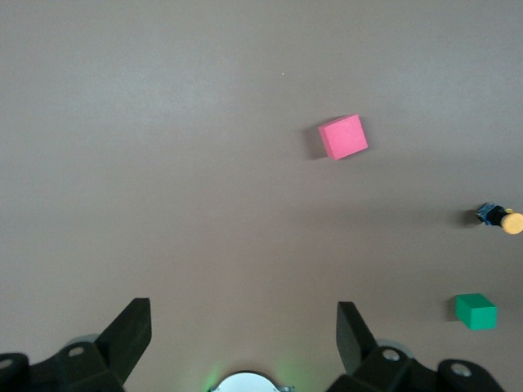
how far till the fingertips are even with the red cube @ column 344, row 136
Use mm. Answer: 376
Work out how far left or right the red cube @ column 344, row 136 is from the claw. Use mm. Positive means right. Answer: 143
